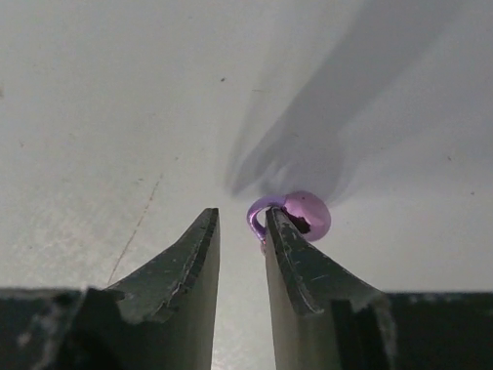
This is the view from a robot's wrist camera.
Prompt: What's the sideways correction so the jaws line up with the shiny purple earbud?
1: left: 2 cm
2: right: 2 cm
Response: 2

